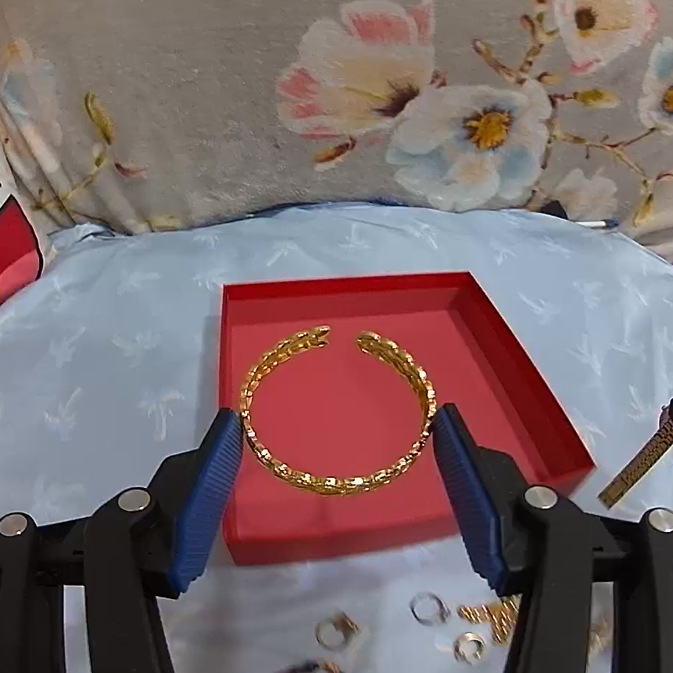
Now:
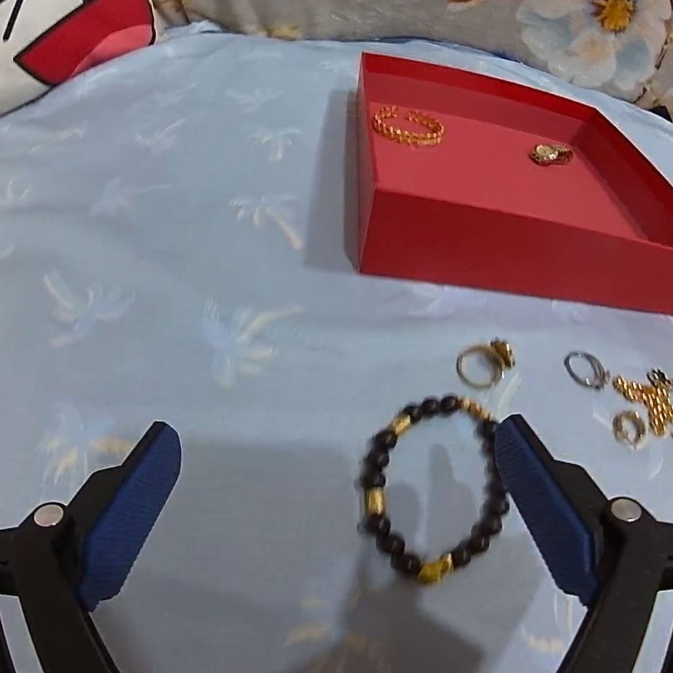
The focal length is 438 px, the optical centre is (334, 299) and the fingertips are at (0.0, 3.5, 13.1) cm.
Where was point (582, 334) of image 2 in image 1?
[429, 574]
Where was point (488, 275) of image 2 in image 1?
[346, 546]
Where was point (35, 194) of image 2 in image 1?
out of view
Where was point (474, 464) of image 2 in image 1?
out of view
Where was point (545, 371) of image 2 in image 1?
[392, 620]
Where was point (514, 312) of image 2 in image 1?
[368, 573]
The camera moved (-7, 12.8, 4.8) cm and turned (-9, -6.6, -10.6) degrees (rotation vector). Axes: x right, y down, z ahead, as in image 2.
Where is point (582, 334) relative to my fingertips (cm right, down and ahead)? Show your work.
Match in image 1: (429, 574)
Lens distortion: too large to triangulate
Estimated depth ≈ 20.1 cm
Right of the camera ≈ 12.8 cm
Down from the camera ≈ 1.8 cm
From the fingertips = (right, down, depth) - fingertips = (12.8, 1.8, 20.1) - (0.0, 3.5, 13.1) = (12.8, -1.7, 7.0) cm
If I closed now, would that point be between the fingertips? no
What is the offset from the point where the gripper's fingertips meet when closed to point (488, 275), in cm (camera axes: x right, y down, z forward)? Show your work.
Match in image 1: (346, 546)
Lens distortion: too large to triangulate
Estimated depth ≈ 20.4 cm
Right of the camera ≈ 7.5 cm
Down from the camera ≈ -1.2 cm
From the fingertips = (right, down, depth) - fingertips = (7.5, -1.2, 20.4) - (0.0, 3.5, 13.1) = (7.5, -4.7, 7.3) cm
If I closed now, would that point be between the fingertips? no
